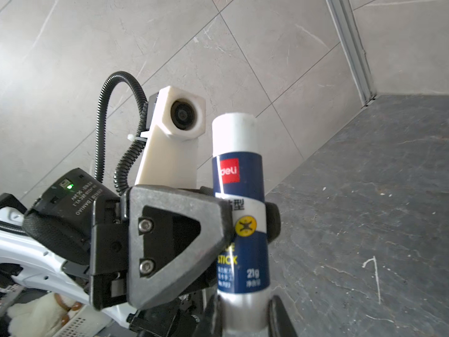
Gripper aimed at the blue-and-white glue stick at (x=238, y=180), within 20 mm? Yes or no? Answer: No.
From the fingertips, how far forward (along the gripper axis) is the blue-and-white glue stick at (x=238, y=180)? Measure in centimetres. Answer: 2.1 cm.
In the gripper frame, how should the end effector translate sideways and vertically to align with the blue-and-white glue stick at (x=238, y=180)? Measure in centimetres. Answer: Left: 0.3 cm; up: 4.8 cm.
